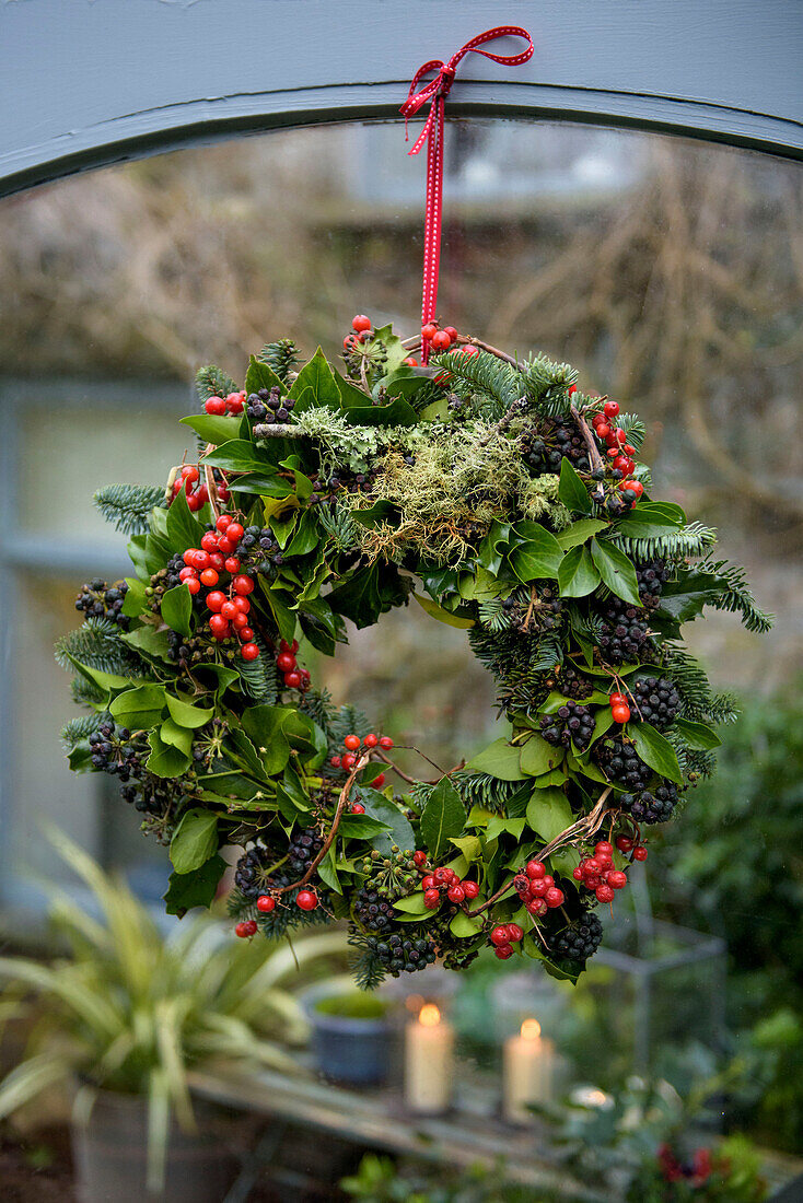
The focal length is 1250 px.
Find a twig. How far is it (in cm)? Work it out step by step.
Position in the image: (332, 829)
Edges: (286, 892), (369, 752)
Size in pixels = √((369 − 286)² + (892 − 752)²) = 163 px
Real size ≈ 11.1 cm
Distance = focal length × real size ÷ size in pixels = 1250 × 11.1 ÷ 163 = 85.1 cm
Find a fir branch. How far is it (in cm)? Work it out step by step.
Position in the image: (670, 542)
Edges: (619, 548), (716, 538)
Size in pixels = √((716 − 619)² + (548 − 538)²) = 98 px
Real size ≈ 6.3 cm
Distance = focal length × real size ÷ size in pixels = 1250 × 6.3 ÷ 98 = 80.4 cm
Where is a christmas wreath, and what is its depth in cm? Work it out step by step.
Position in the image: (364, 548)
Edges: (85, 586), (726, 721)
Size in pixels = √((726 − 85)² + (721 − 586)²) = 655 px
Real size ≈ 44.6 cm
Distance = focal length × real size ÷ size in pixels = 1250 × 44.6 ÷ 655 = 85.1 cm
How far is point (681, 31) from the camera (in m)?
0.949
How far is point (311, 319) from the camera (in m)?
1.239
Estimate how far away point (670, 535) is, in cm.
81.1
